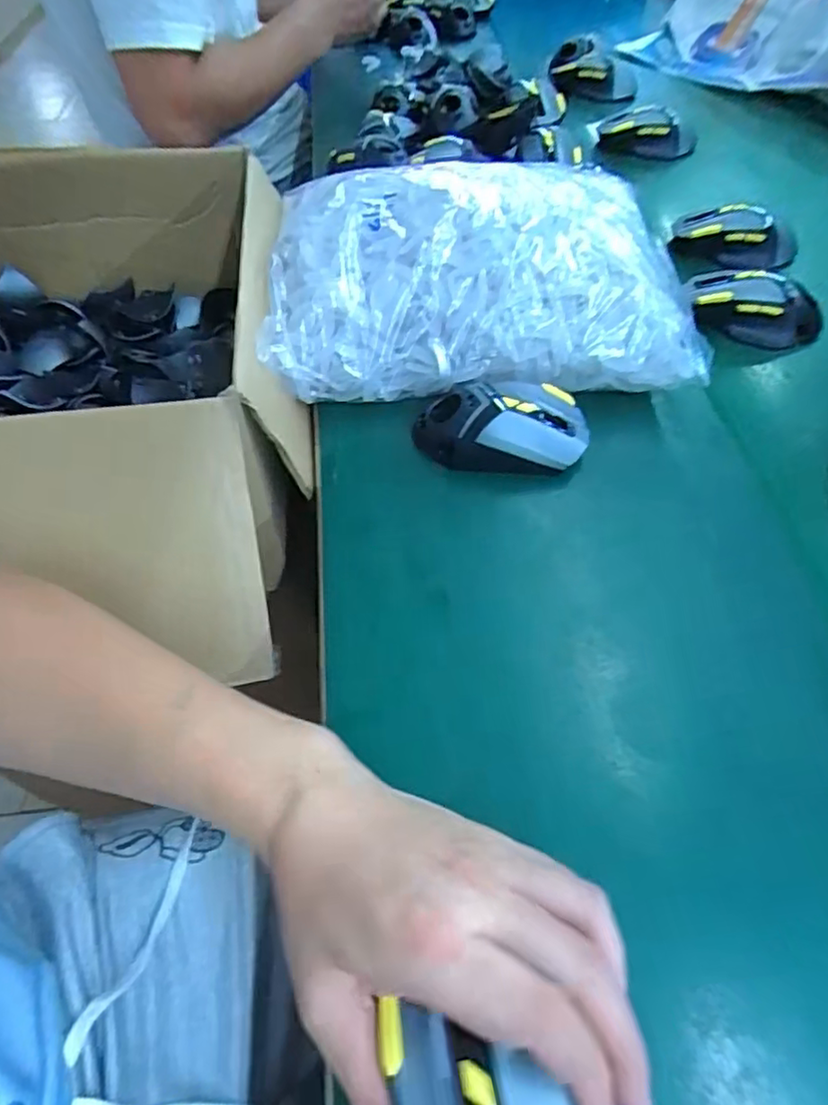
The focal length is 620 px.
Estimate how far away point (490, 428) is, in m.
0.413
